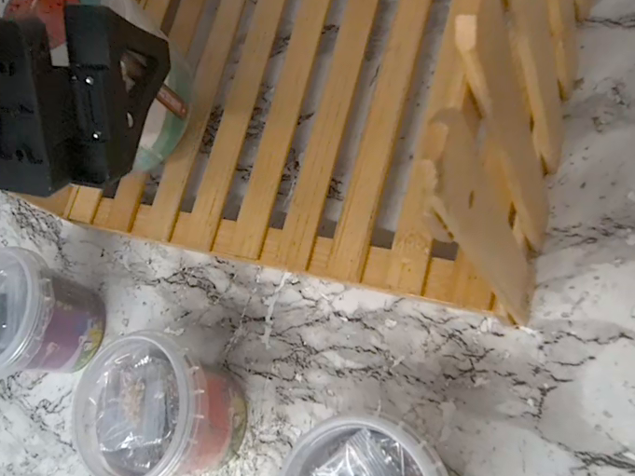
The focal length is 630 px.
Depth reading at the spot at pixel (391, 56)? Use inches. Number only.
13.4
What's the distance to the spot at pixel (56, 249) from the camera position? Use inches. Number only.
16.8
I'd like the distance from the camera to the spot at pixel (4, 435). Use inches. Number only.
15.7
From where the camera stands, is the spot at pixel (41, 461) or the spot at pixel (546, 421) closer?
spot at pixel (546, 421)
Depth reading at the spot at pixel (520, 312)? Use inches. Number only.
10.8
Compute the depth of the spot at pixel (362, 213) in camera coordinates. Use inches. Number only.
12.6
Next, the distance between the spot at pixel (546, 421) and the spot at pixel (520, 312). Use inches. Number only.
1.8
